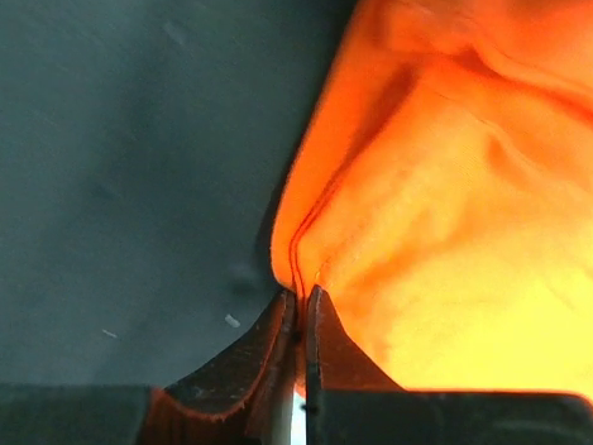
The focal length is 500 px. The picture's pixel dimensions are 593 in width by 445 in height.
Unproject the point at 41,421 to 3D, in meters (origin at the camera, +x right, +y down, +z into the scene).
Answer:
(-0.017, 0.013, 0.033)

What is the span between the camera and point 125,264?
0.461 feet

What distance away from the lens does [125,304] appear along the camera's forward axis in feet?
0.476

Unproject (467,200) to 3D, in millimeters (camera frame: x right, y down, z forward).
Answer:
(50, -6, 143)

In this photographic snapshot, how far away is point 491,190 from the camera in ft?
0.468

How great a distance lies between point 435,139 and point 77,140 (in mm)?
92

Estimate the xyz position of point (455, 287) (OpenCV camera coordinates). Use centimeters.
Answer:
(5.0, 2.0, 15.2)

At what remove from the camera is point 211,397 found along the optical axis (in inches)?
2.83

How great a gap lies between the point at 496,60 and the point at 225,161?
0.246 ft

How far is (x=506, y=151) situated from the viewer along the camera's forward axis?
139mm

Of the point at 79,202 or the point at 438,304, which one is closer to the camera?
the point at 79,202

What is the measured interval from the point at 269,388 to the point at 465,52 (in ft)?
0.320

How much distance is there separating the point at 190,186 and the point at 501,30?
0.090 m

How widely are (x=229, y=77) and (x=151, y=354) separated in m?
0.086

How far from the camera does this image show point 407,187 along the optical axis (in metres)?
0.137

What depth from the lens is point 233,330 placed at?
0.153 metres

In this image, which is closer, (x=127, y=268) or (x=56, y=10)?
(x=56, y=10)

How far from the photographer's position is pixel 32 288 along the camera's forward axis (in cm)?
14.0

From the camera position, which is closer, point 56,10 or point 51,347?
point 56,10

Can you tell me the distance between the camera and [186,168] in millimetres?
132

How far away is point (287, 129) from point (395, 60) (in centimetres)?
3.2
